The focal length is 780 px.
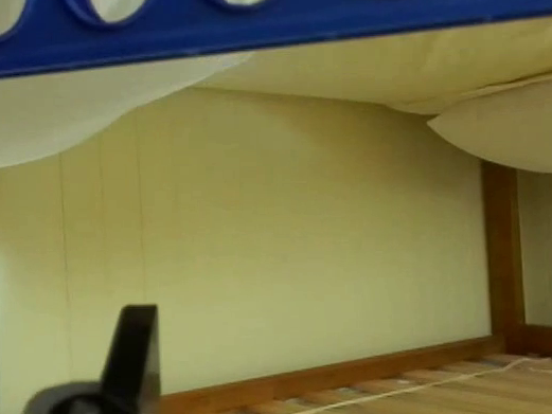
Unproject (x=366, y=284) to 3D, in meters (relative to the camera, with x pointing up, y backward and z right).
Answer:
(-0.190, -1.910, 0.218)

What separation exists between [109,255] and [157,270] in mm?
110

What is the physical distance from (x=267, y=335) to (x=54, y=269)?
0.518 m

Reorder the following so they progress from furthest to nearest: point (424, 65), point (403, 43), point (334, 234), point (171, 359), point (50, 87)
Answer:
point (334, 234) → point (171, 359) → point (424, 65) → point (403, 43) → point (50, 87)

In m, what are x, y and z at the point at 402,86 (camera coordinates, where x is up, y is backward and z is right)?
(0.243, -1.593, 0.251)

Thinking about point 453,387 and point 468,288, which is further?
point 468,288

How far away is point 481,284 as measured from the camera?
2.181 meters

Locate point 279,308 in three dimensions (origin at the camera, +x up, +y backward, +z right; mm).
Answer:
(-229, -1742, 5)

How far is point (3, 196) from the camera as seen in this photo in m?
1.380

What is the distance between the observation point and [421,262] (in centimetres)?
203.3

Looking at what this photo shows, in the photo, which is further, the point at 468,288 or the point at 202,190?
the point at 468,288

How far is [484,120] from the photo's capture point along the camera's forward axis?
5.365 feet

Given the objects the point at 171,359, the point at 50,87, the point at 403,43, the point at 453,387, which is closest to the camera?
the point at 50,87

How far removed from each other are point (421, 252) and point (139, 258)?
81.5 cm

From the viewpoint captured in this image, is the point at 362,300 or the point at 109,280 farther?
the point at 362,300

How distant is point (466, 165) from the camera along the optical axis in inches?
85.03

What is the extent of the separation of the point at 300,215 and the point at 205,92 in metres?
0.364

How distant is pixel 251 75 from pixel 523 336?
3.565 ft

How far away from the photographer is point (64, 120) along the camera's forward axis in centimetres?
63.9

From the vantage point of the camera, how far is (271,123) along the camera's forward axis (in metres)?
1.747

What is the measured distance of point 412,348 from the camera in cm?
199.5

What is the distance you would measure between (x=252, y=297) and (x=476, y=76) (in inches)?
25.47

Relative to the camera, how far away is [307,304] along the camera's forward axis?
1.794 m
